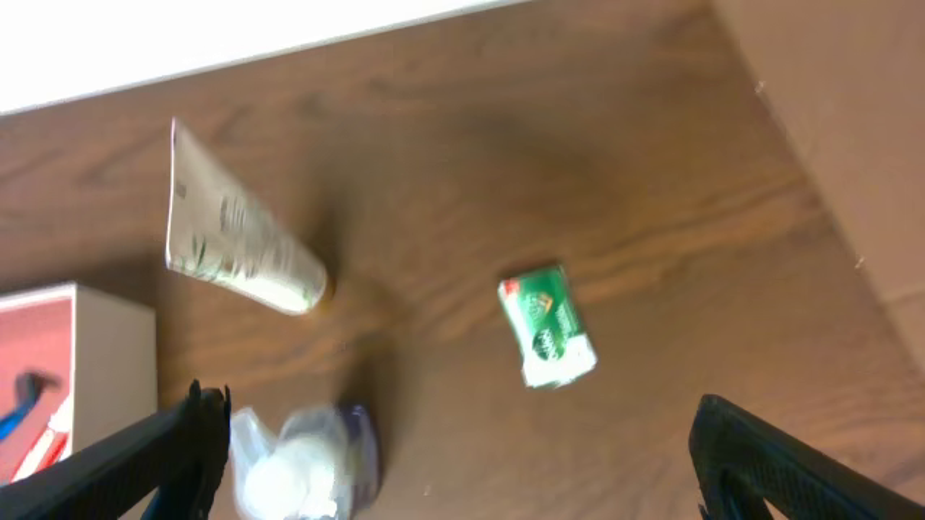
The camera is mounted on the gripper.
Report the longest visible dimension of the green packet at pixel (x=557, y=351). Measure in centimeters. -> 9.5 cm
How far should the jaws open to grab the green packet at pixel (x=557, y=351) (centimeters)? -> 5.3 cm
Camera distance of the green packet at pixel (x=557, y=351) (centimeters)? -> 37.3 cm
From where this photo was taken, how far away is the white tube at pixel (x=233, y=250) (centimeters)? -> 26.5 cm
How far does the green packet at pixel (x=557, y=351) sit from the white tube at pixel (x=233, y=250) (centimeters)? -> 24.6 cm
